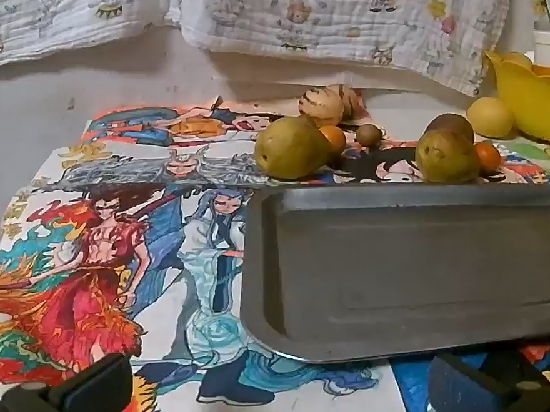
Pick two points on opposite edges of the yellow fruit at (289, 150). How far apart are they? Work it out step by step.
Physical span: about 6.2 cm
Opposite edges: (262, 171), (318, 129)
Apparent span = sqrt((318 - 262)^2 + (171 - 129)^2) = 70 px
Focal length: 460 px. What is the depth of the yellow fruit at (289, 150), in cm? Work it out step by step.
Depth = focal length * physical span / apparent span = 460 * 6.2 / 70 = 40.7 cm
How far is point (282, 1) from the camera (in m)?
0.528
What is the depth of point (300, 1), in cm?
53.4
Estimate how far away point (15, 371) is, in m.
0.184
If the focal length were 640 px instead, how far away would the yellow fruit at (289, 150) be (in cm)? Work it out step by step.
Depth = focal length * physical span / apparent span = 640 * 6.2 / 70 = 56.7 cm
